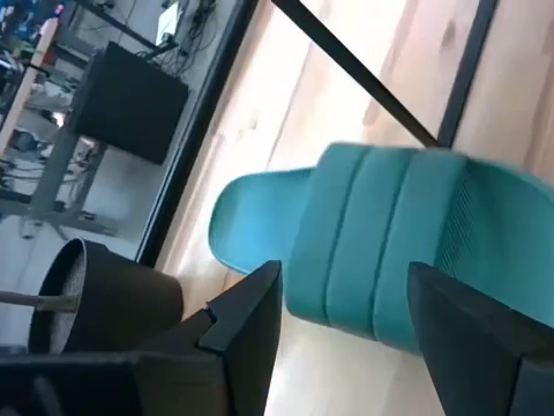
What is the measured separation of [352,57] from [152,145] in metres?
2.665

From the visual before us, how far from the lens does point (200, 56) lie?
285.6cm

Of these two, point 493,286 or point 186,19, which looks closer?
point 493,286

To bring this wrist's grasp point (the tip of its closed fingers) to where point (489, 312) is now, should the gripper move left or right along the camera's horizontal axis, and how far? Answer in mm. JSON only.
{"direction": "right", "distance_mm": 21}

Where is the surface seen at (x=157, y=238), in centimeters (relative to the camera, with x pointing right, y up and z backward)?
(-14.0, -3.6, -45.6)

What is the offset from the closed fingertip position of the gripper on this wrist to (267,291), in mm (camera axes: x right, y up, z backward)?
(-22, 1, 24)

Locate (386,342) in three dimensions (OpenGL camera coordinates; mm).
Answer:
(52, -64, -174)

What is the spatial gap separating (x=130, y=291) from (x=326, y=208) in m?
0.229

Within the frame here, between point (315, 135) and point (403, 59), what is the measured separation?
0.091 m

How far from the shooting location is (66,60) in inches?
116.90

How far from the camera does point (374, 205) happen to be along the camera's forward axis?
0.182m

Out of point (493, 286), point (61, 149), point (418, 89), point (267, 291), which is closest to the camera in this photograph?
point (267, 291)

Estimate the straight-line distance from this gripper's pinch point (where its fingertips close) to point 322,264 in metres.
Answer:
0.081

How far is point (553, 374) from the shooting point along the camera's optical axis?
47 mm

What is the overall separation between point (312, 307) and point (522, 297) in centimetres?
9.7

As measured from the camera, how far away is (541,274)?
14.7cm

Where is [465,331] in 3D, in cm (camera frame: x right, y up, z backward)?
(3.7, -2.4, -7.0)

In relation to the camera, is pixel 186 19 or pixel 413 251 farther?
pixel 186 19

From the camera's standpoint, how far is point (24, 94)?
8.455ft

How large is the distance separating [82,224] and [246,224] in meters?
3.101

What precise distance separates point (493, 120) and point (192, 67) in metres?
2.971

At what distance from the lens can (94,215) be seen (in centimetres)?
334.6

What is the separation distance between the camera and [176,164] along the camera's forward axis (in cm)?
45.4

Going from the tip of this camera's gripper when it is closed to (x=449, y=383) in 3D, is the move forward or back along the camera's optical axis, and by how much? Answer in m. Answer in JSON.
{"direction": "back", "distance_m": 0.031}

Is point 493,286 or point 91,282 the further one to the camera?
point 91,282

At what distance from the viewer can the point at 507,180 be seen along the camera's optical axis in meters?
0.163

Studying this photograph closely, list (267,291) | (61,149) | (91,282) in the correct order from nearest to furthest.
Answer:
(267,291) → (91,282) → (61,149)
